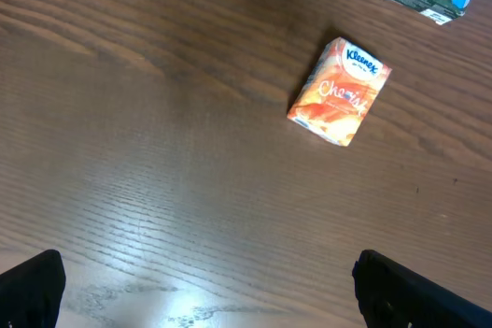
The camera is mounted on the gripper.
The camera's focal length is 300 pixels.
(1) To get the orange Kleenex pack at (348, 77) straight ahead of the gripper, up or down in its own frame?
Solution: Up.
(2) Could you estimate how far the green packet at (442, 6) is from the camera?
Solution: 24.7cm.
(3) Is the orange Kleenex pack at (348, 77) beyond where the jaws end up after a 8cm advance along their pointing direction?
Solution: Yes.
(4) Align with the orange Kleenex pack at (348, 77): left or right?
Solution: Right.
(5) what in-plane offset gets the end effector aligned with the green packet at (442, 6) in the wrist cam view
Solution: Right by 19.5cm, up by 7.8cm.
